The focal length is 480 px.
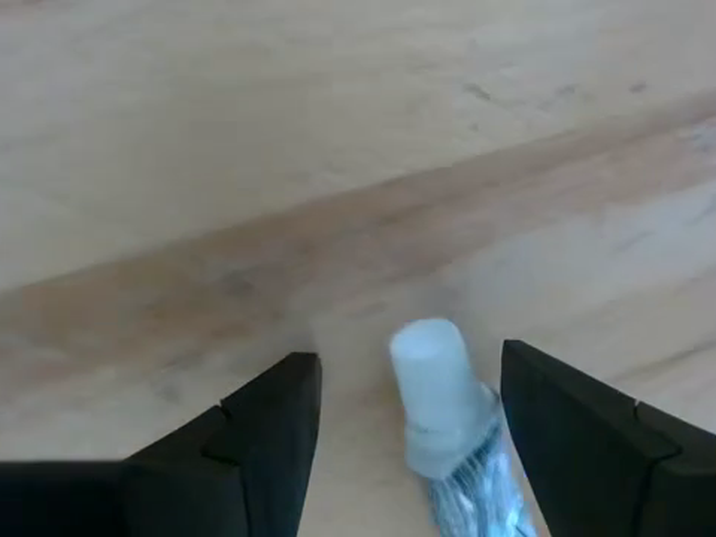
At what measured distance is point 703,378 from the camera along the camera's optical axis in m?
0.11

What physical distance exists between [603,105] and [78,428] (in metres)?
0.12

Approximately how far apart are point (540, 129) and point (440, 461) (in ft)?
0.22

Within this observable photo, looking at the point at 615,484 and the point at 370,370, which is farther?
the point at 370,370

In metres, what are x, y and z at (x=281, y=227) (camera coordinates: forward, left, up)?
(0.083, 0.013, 0.007)

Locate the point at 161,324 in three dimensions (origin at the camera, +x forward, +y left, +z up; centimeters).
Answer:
(8.9, 3.6, -1.0)

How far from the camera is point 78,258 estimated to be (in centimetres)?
8.3

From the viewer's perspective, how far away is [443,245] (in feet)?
0.28

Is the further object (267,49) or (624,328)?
(624,328)

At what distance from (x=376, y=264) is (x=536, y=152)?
3.4cm

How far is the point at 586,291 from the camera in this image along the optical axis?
0.09 meters

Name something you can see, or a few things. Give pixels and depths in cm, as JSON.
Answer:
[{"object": "white tube", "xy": [449, 422], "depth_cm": 9.5}]

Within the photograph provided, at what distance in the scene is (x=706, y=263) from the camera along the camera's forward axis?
0.315 feet

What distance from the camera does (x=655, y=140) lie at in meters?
0.09

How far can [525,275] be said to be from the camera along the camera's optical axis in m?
0.09

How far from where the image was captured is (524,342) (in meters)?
0.10

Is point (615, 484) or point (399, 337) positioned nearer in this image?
point (615, 484)

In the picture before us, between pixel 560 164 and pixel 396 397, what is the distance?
53 millimetres
